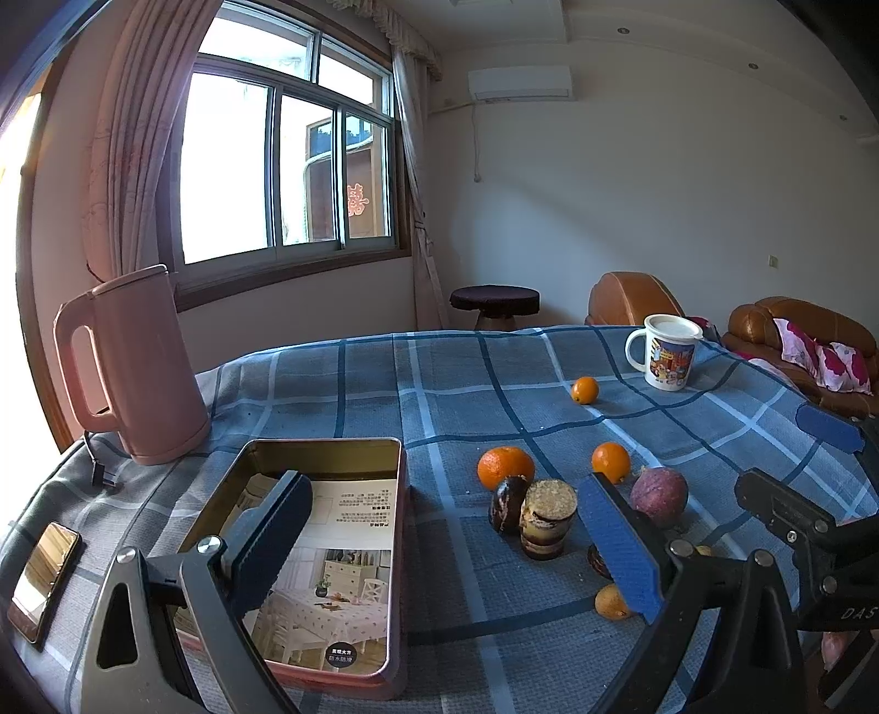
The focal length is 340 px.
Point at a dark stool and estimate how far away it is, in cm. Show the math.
Location: (495, 303)
Endpoints: (451, 305), (538, 310)
Span in the image = √((538 - 451)² + (310 - 305)²) = 87 px
Real span ≈ 58.3 cm
Distance from the camera = focal length · real span / span in the image = 340 · 58.3 / 87 = 227.8 cm
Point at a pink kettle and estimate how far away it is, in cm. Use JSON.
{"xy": [157, 412], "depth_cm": 29.2}
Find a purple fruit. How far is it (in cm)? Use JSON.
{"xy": [660, 492], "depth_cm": 19.9}
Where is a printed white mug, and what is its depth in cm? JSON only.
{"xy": [669, 335], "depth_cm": 39.6}
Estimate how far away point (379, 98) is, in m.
1.85
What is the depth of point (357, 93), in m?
1.65
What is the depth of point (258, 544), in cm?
7.2
